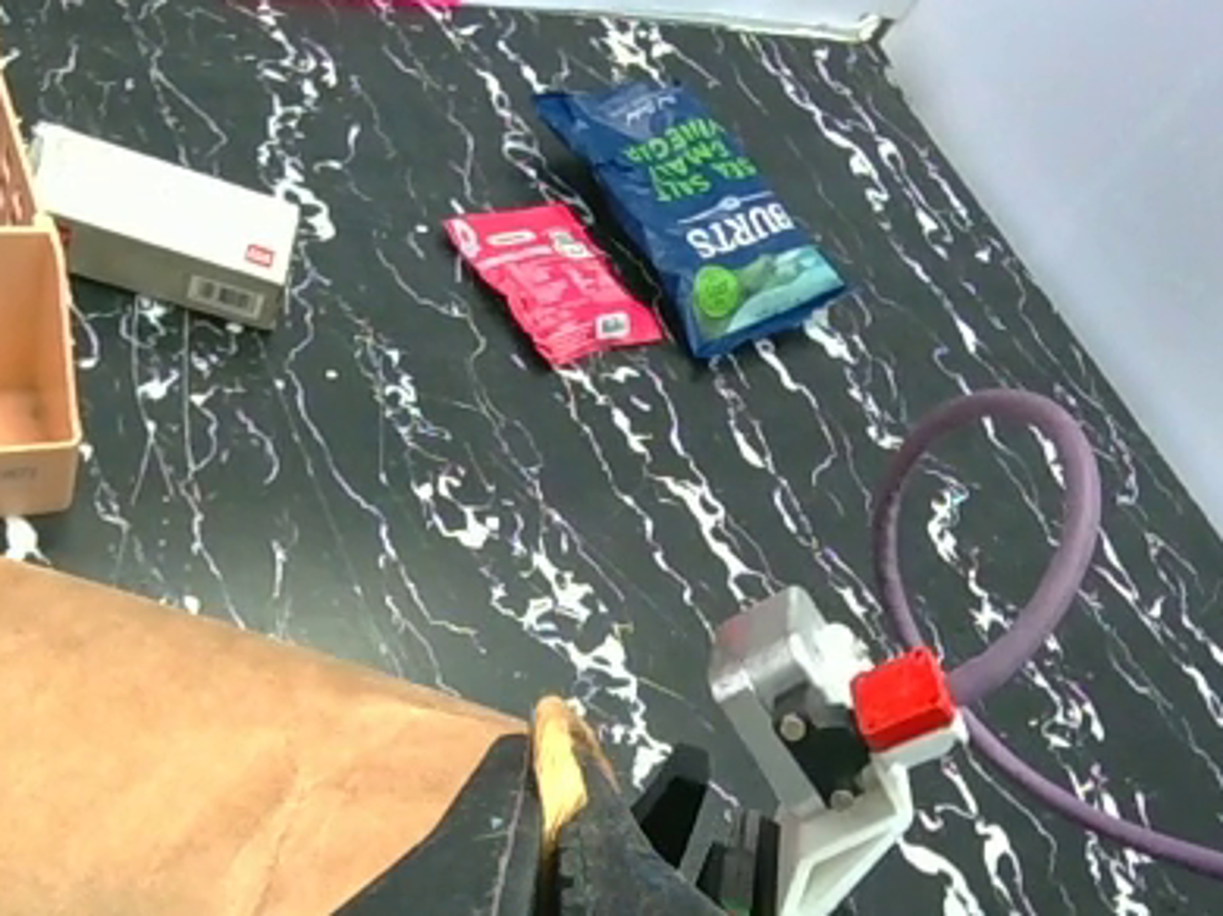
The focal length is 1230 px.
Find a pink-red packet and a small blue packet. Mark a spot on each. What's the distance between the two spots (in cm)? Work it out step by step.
Pink-red packet: pixel (534, 255), depth ≈ 66.6 cm
Small blue packet: pixel (700, 214), depth ≈ 70.3 cm
Difference across the image ≈ 10.0 cm
Depth difference = 70.3 − 66.6 = 3.7 cm
Distance = √(difference across the image² + depth difference²) = √(10.0² + 3.7²) = 10.7 cm
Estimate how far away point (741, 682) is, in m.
0.262
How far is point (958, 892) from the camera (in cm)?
56.2
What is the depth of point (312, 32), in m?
0.703
